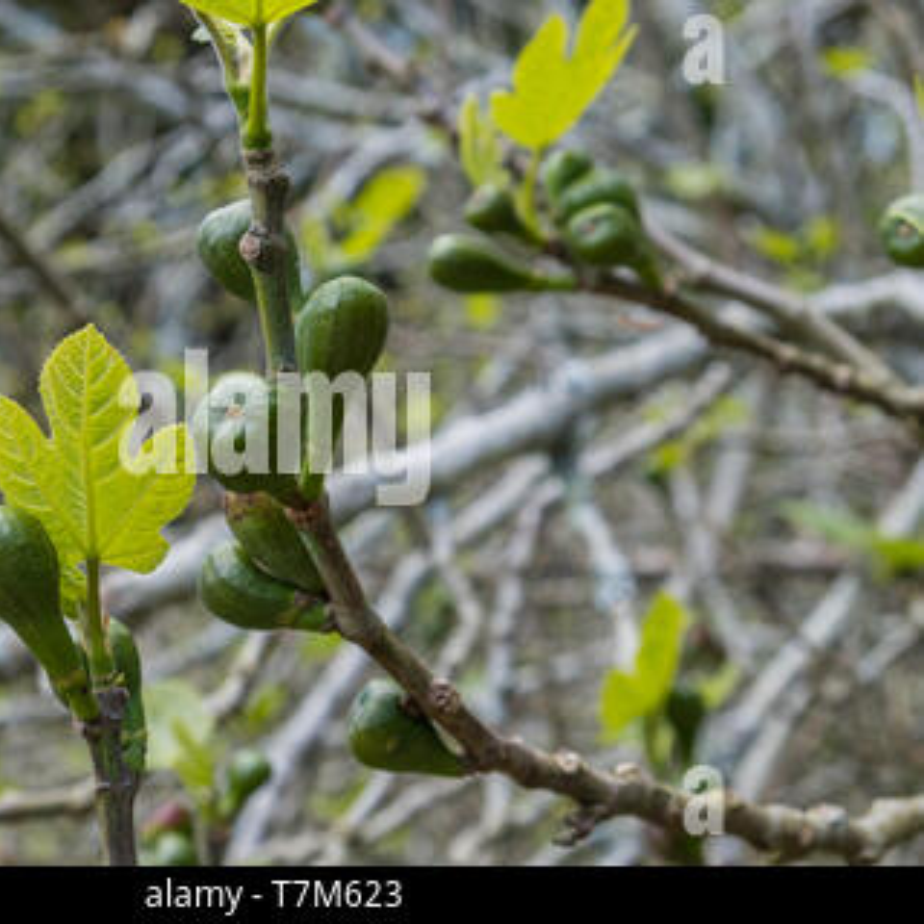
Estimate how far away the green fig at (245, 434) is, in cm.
48.5
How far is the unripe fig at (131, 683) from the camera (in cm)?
51.6
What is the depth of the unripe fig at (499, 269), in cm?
65.0
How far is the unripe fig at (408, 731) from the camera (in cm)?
53.4
